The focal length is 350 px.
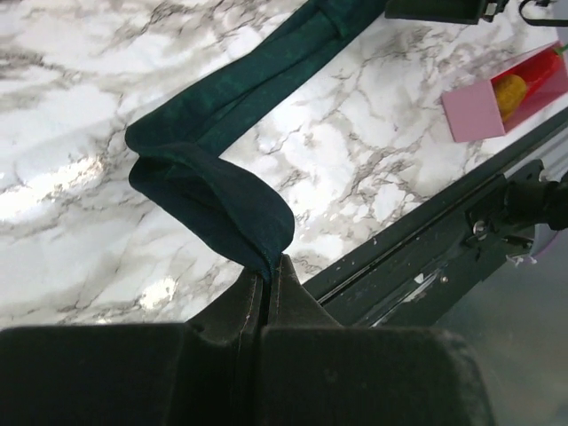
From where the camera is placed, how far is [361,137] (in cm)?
42.2

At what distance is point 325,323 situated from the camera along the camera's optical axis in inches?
2.98

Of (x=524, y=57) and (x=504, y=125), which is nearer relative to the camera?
(x=504, y=125)

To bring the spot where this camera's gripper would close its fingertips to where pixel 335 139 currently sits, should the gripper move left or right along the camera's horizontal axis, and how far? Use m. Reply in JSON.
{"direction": "right", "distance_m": 0.063}

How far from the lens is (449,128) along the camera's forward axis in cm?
48.8

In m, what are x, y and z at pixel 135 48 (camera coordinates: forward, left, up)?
(0.311, 0.136, 0.152)

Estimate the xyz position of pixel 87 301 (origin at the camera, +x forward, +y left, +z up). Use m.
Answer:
(0.302, 0.174, -0.074)

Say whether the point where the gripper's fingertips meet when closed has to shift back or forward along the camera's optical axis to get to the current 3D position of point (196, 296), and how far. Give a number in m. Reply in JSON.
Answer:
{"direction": "forward", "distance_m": 0.194}

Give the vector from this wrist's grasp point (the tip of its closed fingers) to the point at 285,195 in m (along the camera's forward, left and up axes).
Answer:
(0.232, -0.005, 0.042)

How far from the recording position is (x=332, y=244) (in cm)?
41.0

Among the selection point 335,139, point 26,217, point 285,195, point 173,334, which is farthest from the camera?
point 335,139

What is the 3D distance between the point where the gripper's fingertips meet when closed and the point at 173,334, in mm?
115

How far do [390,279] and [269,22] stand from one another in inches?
13.24

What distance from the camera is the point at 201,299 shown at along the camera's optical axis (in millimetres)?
346

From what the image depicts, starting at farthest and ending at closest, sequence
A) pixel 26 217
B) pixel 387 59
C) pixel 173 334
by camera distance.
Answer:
pixel 387 59, pixel 26 217, pixel 173 334

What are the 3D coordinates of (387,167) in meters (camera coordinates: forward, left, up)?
(0.441, -0.128, 0.064)

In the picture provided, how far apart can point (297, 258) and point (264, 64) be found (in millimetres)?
209

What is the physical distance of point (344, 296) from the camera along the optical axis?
0.421 m

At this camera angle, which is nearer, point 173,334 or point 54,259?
point 173,334

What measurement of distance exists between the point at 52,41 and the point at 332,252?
335 mm

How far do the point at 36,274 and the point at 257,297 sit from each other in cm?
27.7

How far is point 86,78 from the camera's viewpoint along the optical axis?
295mm

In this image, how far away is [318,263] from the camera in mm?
402

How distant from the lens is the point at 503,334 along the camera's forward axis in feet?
1.814

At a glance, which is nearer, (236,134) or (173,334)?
(173,334)

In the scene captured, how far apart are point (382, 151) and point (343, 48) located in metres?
0.131

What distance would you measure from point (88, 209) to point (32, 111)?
88mm
